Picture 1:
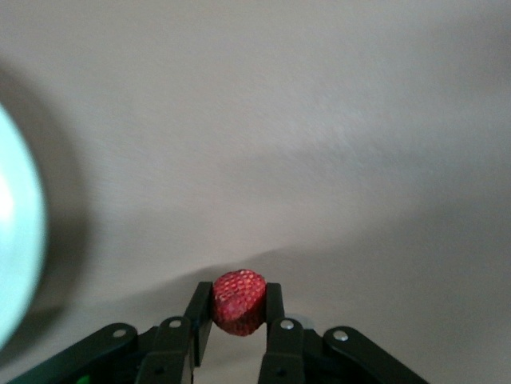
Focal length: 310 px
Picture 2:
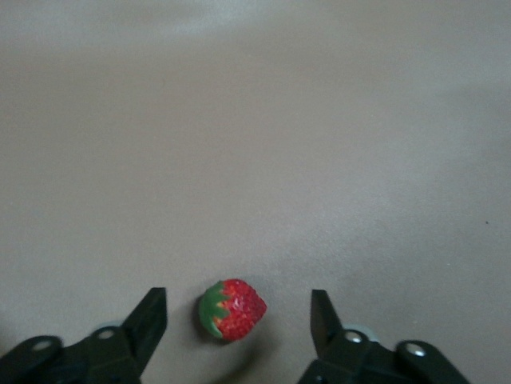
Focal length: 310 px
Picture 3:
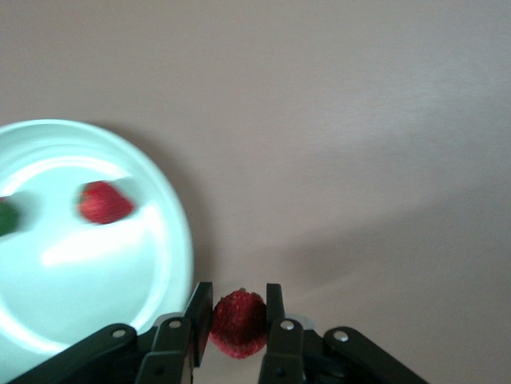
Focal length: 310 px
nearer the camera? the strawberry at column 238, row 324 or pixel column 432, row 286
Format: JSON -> {"result": "strawberry at column 238, row 324"}
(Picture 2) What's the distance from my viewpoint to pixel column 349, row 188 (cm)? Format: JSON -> {"result_cm": 23.1}
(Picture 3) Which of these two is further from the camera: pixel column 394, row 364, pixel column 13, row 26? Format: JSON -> {"result": "pixel column 13, row 26"}
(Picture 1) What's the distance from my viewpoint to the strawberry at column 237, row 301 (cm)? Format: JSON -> {"result_cm": 14.4}
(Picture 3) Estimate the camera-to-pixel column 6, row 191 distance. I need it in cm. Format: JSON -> {"result_cm": 23.4}
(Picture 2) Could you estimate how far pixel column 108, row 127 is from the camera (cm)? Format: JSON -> {"result_cm": 21.5}
